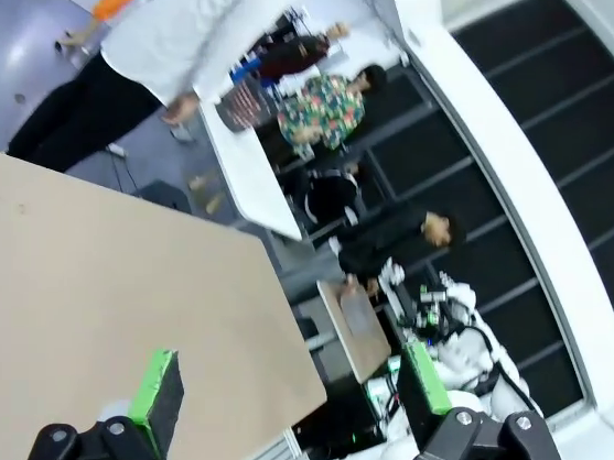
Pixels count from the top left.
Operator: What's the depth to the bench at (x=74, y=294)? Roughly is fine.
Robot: Estimated at 54cm.
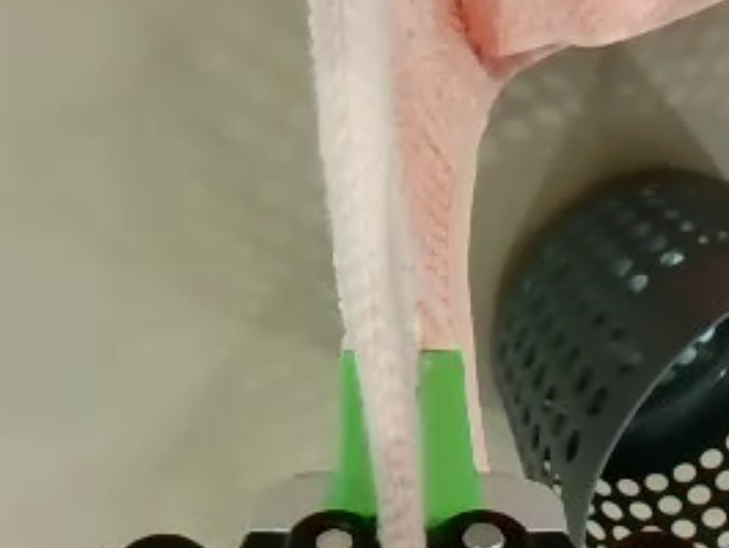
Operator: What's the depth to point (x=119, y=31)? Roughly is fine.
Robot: Estimated at 48cm.
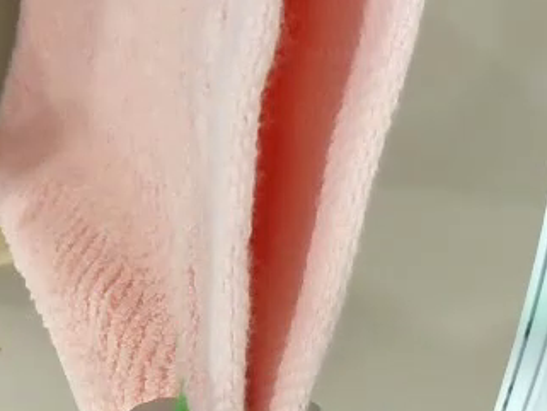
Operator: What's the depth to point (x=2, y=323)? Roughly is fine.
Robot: Estimated at 54cm.
